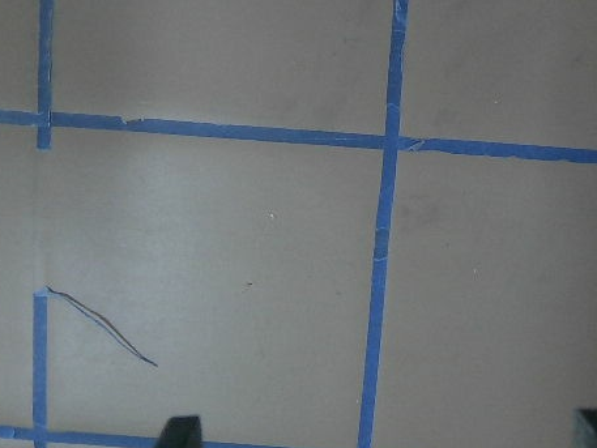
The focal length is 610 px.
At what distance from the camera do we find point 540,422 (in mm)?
450

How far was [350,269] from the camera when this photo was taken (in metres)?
0.44

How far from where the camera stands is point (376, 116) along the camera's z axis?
423 millimetres

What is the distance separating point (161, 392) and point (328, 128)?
0.23 meters

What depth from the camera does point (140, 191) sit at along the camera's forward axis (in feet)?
1.46

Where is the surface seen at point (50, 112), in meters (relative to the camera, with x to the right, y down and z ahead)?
(-0.175, -0.079, 0.440)

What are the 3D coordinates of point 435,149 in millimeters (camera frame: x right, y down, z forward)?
(97, -53, 423)

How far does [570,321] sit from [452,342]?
8.7cm

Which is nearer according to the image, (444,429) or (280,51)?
(280,51)

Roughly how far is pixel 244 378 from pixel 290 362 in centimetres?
3.6

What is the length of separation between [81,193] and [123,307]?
88 millimetres

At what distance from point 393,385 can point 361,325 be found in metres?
0.05

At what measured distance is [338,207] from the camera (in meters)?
0.43

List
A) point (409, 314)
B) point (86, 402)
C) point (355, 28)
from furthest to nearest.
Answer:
point (86, 402), point (409, 314), point (355, 28)

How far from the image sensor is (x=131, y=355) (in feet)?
1.52

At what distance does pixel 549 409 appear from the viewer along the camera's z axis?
44.7cm

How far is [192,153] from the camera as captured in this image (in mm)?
437

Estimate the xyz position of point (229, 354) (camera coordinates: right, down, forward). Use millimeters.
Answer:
(-51, 97, 459)

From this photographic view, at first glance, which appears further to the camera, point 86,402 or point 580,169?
point 86,402

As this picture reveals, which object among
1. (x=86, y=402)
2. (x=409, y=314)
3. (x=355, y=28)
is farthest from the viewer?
(x=86, y=402)

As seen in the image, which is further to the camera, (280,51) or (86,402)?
(86,402)

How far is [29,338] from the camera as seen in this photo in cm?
46.8

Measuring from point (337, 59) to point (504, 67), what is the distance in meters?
0.12
